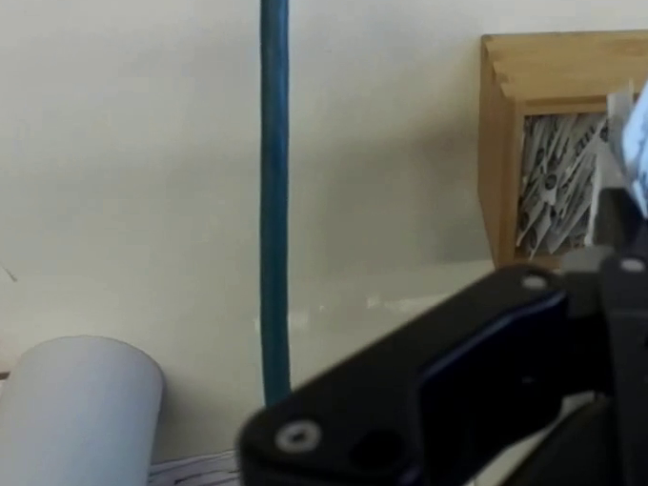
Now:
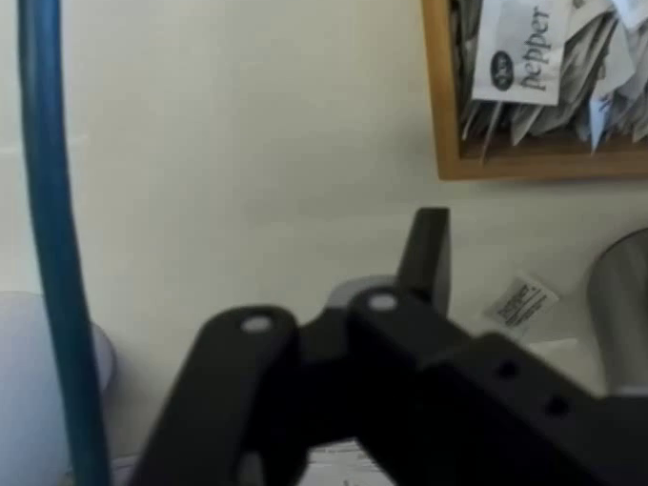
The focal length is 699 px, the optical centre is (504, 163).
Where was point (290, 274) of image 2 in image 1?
[330, 316]
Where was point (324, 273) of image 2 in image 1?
[359, 314]
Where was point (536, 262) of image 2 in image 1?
hidden
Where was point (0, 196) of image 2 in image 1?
[86, 262]
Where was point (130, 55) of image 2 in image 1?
[224, 155]
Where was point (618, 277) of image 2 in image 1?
hidden
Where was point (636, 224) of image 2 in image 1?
hidden
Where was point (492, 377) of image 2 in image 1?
on the gripper
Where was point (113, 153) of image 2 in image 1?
[196, 228]
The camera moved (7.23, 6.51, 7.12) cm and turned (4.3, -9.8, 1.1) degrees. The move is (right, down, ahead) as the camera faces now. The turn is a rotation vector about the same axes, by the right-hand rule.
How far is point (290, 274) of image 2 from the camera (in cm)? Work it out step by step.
Same point in image 1: (330, 316)
Lens distortion: small
Without the rotation = (330, 316) rotated by (-4.3, 9.8, -1.1) degrees = (454, 369)
Parallax in x = 454 - 290 = 164 px
Pixels from centre = 454 - 504 = -50 px
Depth = (focal length · move right - pixels from centre · move ahead) / parallax = (699 · 7.23 - (-50) · 7.12) / 164 = (5053.77 - (-356)) / 164 = 5409.77 / 164 = 33.0 cm
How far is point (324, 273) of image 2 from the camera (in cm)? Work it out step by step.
Same point in image 1: (359, 314)
Lens distortion: small
Without the rotation = (359, 314) rotated by (-4.3, 9.8, -1.1) degrees = (482, 368)
Parallax in x = 482 - 324 = 158 px
Pixels from centre = 482 - 504 = -22 px
Depth = (focal length · move right - pixels from centre · move ahead) / parallax = (699 · 7.23 - (-22) · 7.12) / 158 = (5053.77 - (-156.64)) / 158 = 5210.41 / 158 = 33.0 cm
